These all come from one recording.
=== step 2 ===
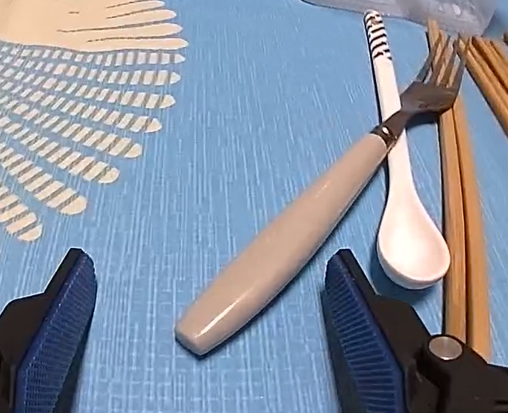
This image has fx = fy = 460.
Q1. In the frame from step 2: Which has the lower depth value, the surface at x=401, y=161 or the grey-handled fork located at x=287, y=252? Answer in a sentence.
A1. That would be the grey-handled fork located at x=287, y=252.

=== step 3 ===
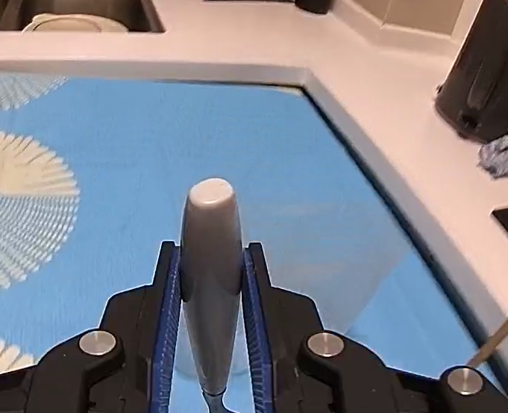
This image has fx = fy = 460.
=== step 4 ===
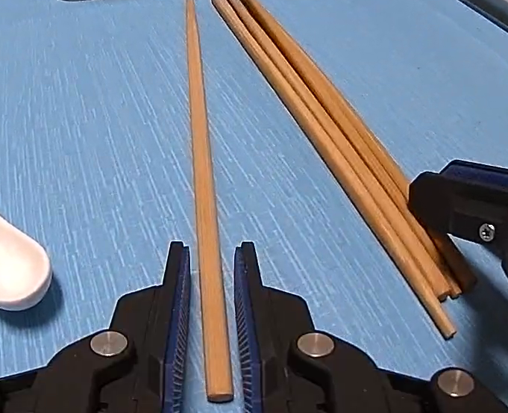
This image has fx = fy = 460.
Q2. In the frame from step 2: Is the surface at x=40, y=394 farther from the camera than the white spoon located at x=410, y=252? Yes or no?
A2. no

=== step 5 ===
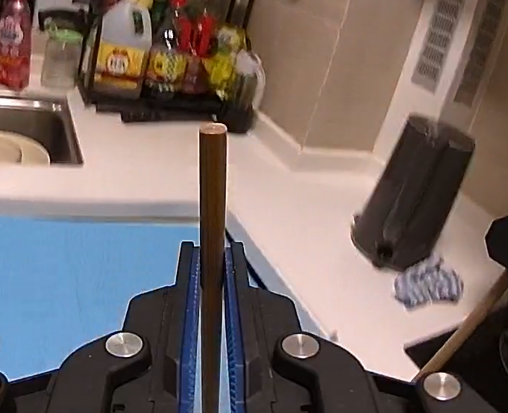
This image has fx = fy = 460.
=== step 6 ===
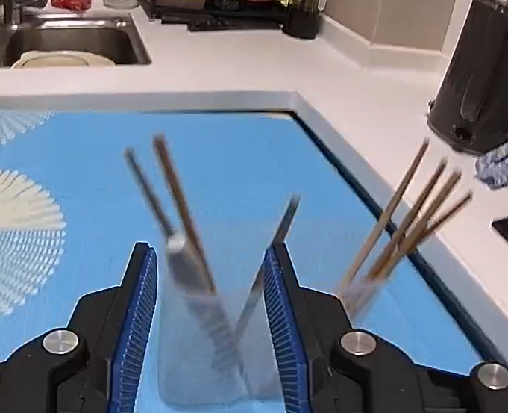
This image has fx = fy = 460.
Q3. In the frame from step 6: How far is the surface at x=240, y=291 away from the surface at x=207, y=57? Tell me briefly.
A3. Close to 66.5 cm.

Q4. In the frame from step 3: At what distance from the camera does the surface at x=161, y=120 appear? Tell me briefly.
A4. Approximately 61.0 cm.

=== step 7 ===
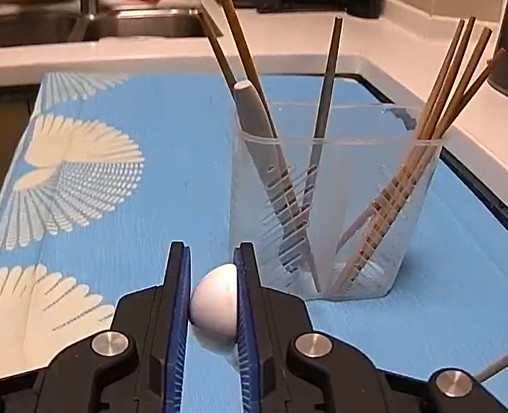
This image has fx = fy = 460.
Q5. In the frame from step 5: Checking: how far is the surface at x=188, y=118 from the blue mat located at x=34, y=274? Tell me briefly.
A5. Roughly 64.0 cm in a straight line.

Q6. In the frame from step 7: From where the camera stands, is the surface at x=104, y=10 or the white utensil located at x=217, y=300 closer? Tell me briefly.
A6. The white utensil located at x=217, y=300, it seems.

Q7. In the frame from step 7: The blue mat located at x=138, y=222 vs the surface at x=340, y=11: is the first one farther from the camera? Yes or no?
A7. no

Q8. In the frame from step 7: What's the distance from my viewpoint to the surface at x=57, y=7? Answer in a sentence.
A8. It's roughly 102.8 cm from the lens.

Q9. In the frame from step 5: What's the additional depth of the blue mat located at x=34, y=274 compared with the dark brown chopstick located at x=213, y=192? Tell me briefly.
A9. Close to 45.3 cm.

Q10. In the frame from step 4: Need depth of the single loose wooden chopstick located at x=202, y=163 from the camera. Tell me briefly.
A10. 16.5 cm from the camera.

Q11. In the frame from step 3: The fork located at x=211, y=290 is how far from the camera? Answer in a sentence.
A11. The fork located at x=211, y=290 sits about 11.6 cm away.

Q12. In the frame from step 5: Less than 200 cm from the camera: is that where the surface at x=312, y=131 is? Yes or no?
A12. yes

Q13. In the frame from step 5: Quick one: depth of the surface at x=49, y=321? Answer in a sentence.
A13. The depth is 51.2 cm.

